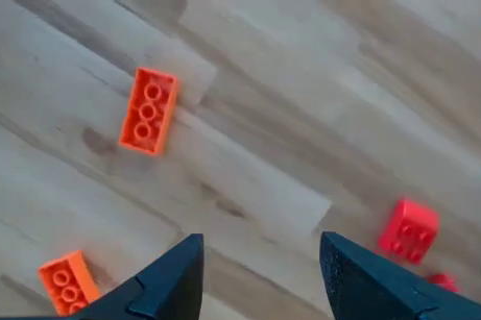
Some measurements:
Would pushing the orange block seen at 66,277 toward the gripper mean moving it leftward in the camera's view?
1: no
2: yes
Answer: 1: no
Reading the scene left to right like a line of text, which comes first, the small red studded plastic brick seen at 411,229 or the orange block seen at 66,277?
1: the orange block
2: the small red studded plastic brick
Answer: 1: the orange block
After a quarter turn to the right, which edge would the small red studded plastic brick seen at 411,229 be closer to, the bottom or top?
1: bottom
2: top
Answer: 1: bottom
